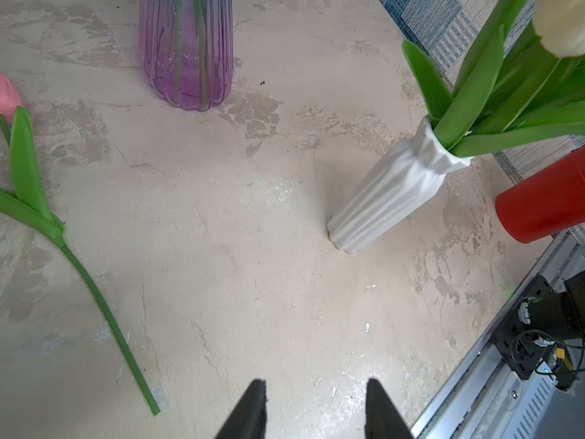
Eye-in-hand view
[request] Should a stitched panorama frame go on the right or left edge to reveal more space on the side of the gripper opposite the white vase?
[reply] left
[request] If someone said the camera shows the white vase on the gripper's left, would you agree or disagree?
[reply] disagree
